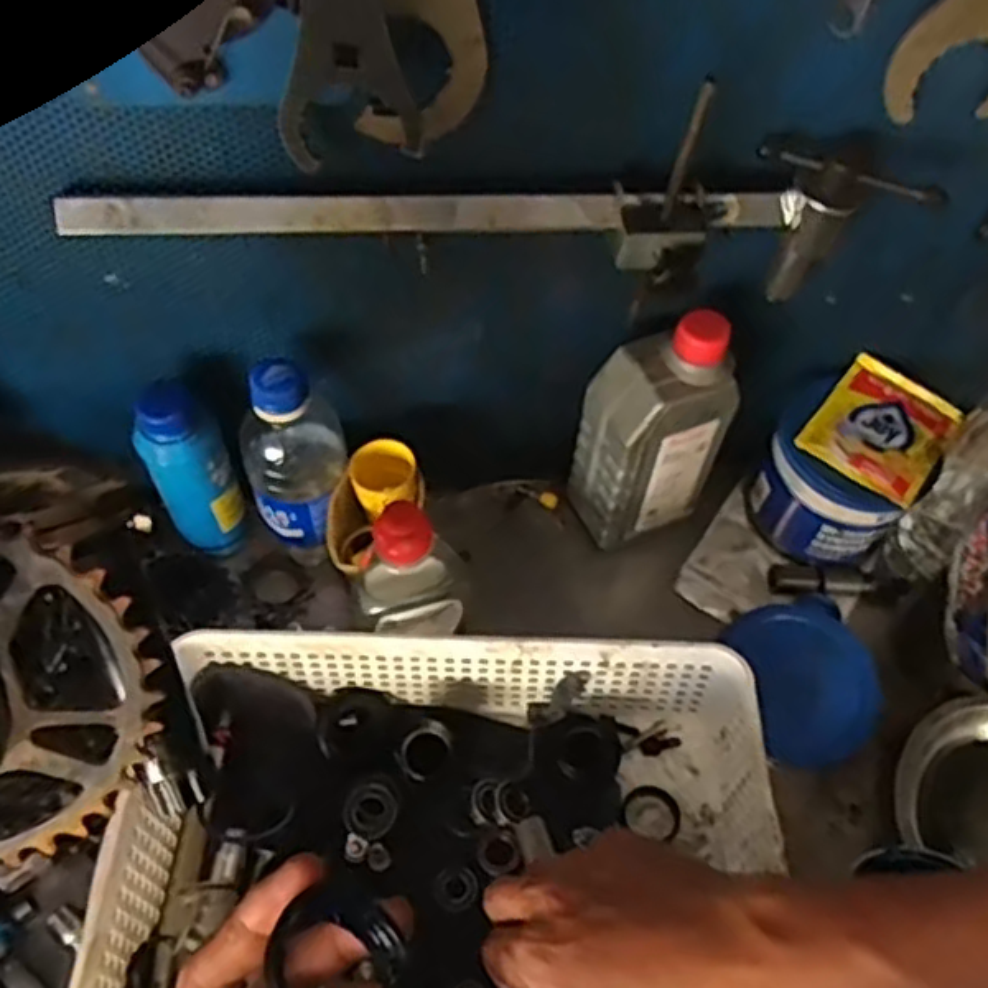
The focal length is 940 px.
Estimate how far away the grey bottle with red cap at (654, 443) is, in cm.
59.5
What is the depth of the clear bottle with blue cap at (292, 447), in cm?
57.4
